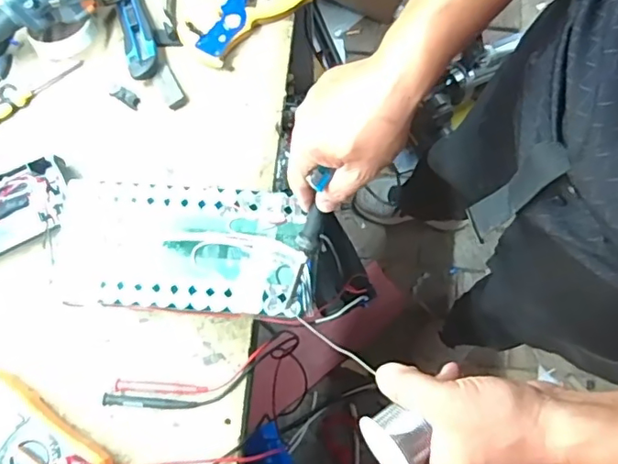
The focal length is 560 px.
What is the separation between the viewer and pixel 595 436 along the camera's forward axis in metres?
0.326

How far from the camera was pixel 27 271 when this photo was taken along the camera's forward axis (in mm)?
644

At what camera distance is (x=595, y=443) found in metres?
0.325

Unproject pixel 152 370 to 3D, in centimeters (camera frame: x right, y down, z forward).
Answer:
(-17.0, 15.1, 60.7)

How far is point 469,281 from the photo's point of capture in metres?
1.333

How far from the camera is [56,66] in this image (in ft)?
2.289

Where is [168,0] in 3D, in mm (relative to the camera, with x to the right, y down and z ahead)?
(-176, -289, 695)

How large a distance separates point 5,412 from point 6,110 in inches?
13.90

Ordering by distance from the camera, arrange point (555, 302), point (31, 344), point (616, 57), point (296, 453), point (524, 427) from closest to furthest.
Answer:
point (616, 57) → point (524, 427) → point (555, 302) → point (31, 344) → point (296, 453)

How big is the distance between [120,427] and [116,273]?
170 millimetres

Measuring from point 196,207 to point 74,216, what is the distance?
12.7 centimetres

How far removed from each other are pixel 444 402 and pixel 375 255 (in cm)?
101.8

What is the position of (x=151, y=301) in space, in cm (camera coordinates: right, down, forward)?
(-15.9, 7.0, 56.3)

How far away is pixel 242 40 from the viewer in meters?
0.689

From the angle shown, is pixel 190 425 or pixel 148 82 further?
pixel 148 82

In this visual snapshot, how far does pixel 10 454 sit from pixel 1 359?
113mm

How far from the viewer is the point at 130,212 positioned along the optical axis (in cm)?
58.5

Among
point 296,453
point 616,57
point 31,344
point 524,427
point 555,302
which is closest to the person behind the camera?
point 616,57

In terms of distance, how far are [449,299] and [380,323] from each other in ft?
0.589

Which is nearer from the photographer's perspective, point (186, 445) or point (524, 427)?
point (524, 427)

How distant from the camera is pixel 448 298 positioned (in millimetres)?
1321

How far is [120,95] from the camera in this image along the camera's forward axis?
26.93 inches
